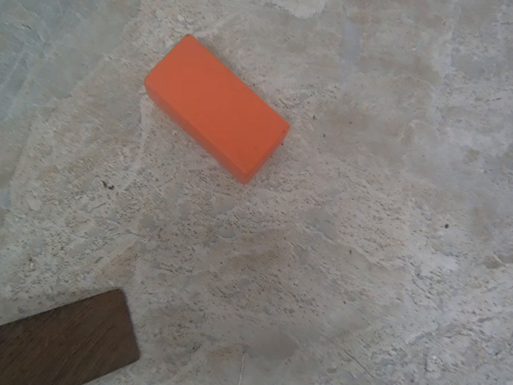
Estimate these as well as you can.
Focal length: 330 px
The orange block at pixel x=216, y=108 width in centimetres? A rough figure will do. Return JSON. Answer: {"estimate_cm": 3}
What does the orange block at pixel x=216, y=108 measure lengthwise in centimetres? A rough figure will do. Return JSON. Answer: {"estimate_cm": 6}
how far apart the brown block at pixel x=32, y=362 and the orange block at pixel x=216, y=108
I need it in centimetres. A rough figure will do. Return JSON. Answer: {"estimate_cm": 12}
